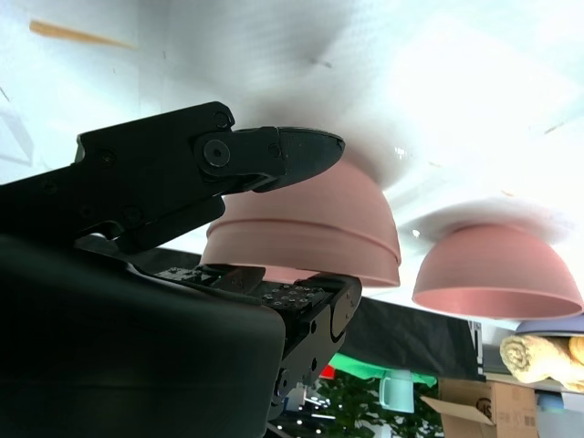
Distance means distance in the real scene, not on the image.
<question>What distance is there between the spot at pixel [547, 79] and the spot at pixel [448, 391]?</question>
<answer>193.0 cm</answer>
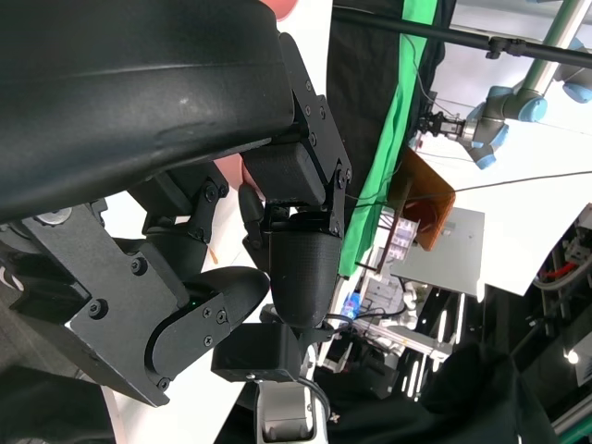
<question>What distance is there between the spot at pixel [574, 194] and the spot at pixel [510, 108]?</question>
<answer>123.1 cm</answer>
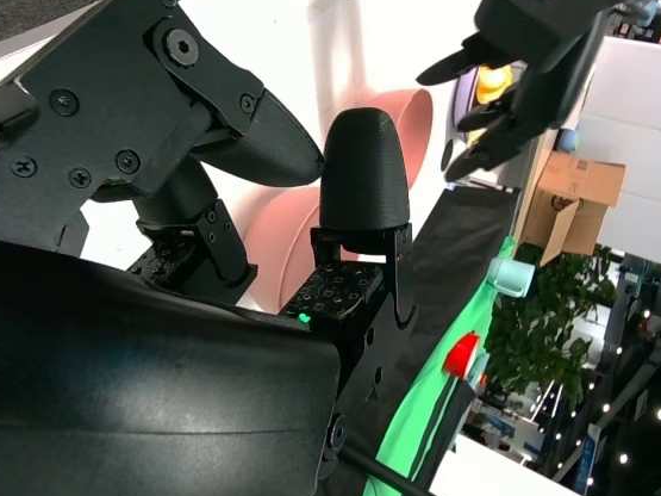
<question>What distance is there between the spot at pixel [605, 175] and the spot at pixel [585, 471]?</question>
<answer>526.6 cm</answer>
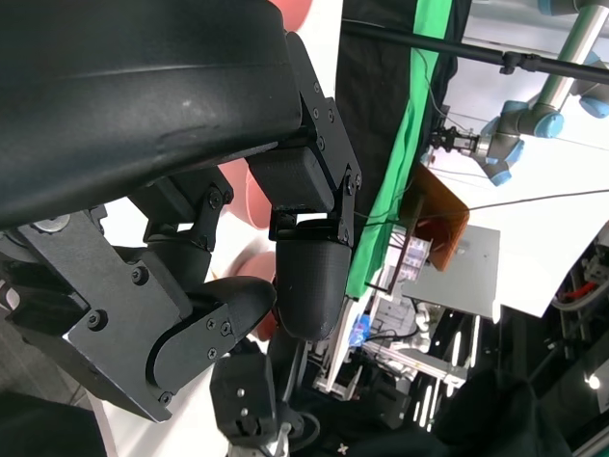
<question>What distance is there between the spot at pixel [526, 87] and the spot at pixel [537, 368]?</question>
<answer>413.8 cm</answer>
